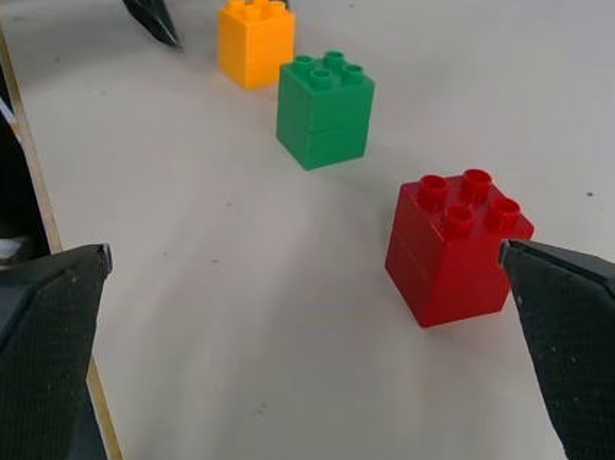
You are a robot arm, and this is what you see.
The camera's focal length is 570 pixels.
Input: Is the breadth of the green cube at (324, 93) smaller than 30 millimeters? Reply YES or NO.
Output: NO
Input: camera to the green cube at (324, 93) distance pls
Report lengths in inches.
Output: 9.4
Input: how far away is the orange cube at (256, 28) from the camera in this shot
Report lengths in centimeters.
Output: 29.7
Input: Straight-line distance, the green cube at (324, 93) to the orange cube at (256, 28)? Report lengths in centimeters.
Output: 8.1
